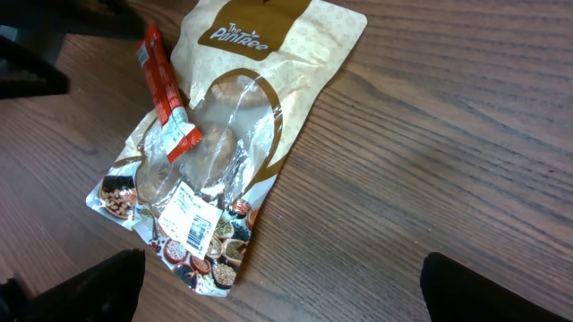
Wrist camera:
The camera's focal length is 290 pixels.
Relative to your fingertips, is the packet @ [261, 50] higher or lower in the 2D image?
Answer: higher
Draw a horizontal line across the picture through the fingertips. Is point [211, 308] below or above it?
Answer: below
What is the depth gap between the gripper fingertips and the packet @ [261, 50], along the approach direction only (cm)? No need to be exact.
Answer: about 14 cm
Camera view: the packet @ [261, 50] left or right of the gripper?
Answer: left
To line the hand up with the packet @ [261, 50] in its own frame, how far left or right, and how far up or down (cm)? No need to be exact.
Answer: left 2 cm, then up 6 cm
